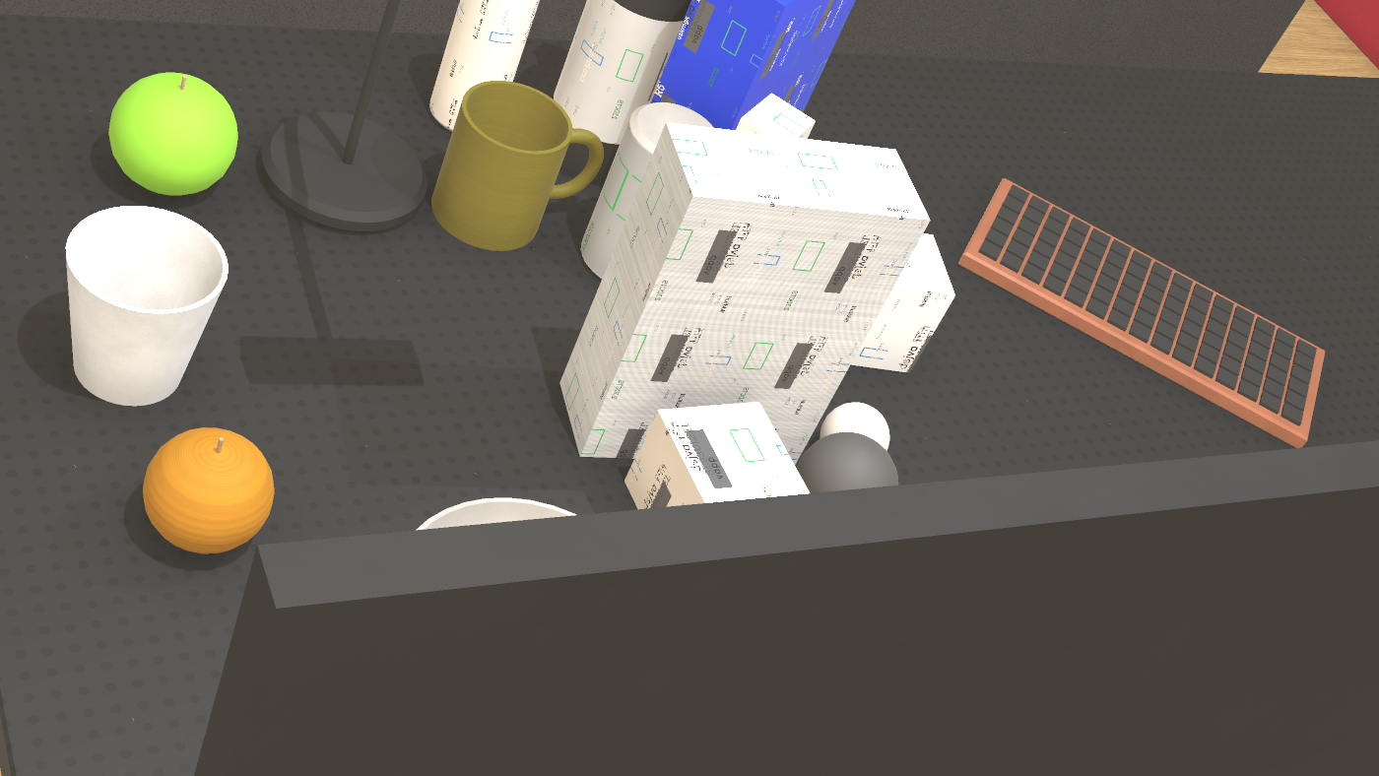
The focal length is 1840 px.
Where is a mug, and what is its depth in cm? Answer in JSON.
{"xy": [502, 178], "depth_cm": 123.2}
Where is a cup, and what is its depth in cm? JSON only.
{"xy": [145, 278], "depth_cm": 108.6}
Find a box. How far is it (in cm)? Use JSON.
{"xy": [740, 283], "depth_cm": 108.1}
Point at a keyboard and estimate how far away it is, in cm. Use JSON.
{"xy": [1148, 311], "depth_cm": 146.5}
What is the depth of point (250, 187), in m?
1.238
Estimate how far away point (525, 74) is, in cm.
143.7
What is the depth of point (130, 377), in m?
1.048
